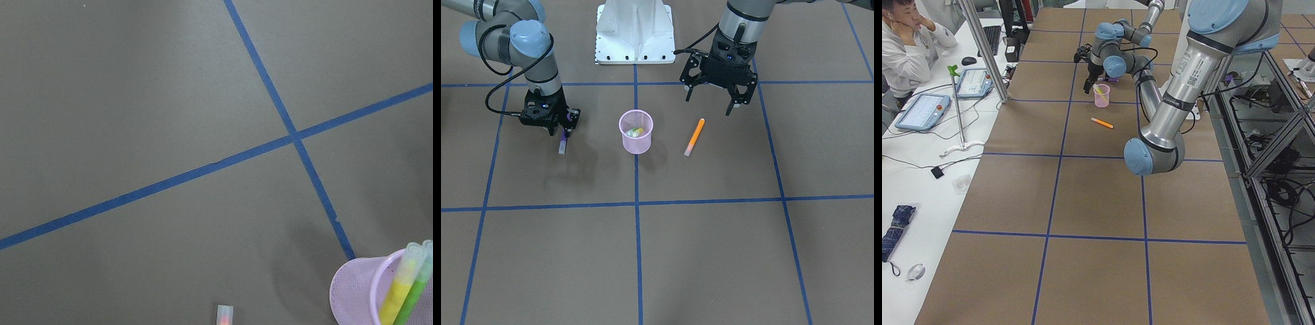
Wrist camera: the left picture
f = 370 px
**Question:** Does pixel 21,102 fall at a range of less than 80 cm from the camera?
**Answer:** Yes

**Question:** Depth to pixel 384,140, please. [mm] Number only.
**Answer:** 432

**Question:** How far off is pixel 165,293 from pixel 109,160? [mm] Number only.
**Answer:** 152

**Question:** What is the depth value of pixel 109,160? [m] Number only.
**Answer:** 0.401

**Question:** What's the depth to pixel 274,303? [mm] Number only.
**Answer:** 373

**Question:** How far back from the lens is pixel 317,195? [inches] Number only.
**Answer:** 16.0

